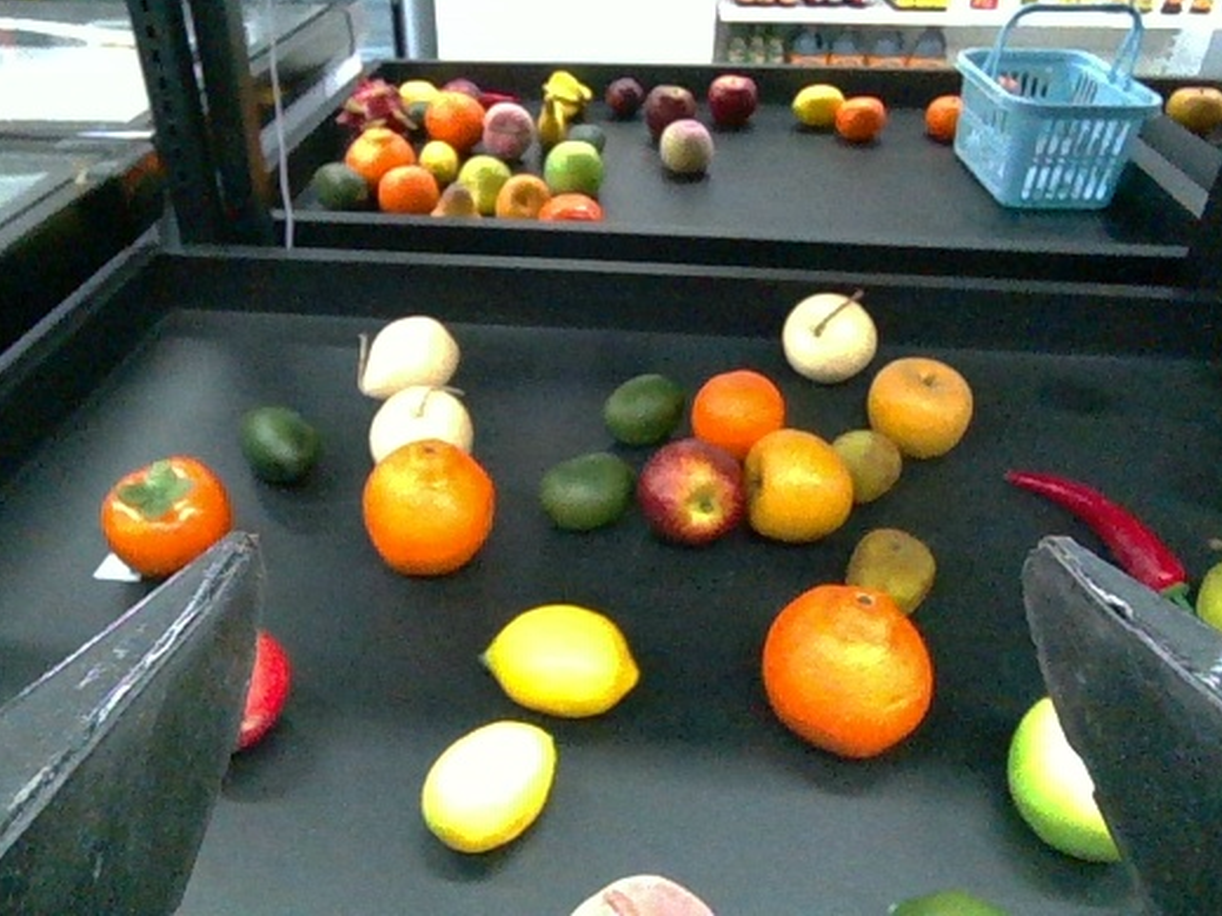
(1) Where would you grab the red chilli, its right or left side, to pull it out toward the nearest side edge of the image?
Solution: right
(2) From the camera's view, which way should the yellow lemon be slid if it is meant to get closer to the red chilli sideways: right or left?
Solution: right
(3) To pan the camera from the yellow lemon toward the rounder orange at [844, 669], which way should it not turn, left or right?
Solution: left
